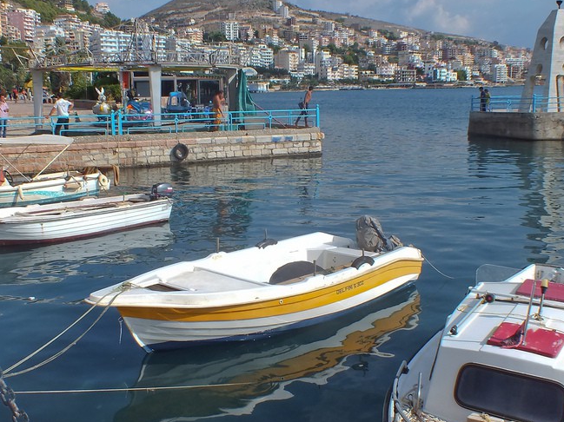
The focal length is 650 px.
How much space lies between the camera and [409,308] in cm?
1010

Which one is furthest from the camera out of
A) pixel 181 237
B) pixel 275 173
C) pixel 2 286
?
pixel 275 173

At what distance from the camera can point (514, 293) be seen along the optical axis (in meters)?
6.81

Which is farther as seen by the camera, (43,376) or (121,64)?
(121,64)

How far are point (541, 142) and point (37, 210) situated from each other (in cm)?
2836

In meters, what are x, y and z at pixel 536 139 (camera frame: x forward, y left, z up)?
(35.17, -13.55, 3.83)

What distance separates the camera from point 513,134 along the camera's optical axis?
36761 millimetres

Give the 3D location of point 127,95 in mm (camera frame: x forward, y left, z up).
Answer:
(29525, 7164, 5329)

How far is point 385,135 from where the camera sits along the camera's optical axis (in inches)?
1710

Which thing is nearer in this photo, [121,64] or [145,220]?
[145,220]

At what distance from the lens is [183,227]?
16037 millimetres

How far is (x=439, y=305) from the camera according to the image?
10.3 m

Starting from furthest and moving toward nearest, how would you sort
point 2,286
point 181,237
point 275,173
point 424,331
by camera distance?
point 275,173, point 181,237, point 2,286, point 424,331

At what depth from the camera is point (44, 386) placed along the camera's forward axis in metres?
7.30

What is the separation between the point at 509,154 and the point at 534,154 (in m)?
1.06

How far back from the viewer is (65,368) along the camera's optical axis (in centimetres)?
778

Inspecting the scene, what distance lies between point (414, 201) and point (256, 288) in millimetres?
11708

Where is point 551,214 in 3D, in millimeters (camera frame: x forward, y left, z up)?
(17064, -6946, -99)

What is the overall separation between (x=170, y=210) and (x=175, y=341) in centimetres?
865

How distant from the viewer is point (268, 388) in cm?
747

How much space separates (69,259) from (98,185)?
5347mm

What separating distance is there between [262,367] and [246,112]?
22.0 m

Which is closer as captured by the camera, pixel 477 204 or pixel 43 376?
pixel 43 376
